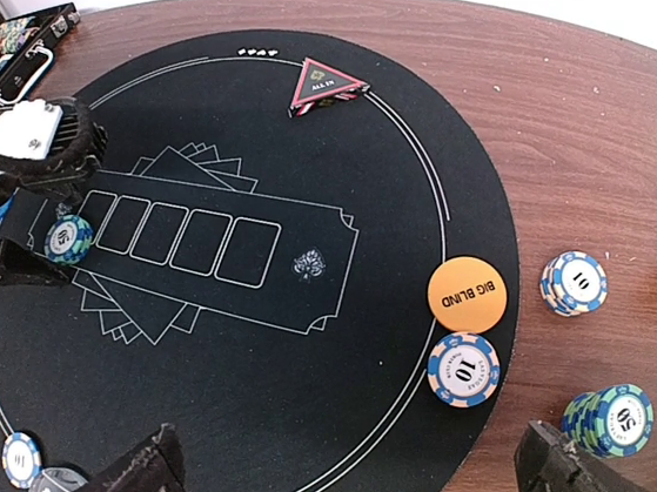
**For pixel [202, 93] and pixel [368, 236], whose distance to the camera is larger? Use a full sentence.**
Looking at pixel [202, 93] and pixel [368, 236], the one further back is pixel [202, 93].

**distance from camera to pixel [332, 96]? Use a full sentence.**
From where the picture was taken, pixel [332, 96] is about 30.8 centimetres away.

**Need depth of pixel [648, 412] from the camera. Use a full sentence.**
From where the picture was taken, pixel [648, 412] is about 15.3 centimetres away.

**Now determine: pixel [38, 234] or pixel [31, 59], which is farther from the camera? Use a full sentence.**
Looking at pixel [38, 234] and pixel [31, 59], the one further back is pixel [31, 59].

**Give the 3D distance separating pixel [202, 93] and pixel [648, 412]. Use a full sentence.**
The vector from pixel [202, 93] to pixel [648, 412] has a length of 40.7 centimetres.

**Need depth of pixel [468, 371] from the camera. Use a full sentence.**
The camera sees pixel [468, 371] at a depth of 19.5 centimetres.

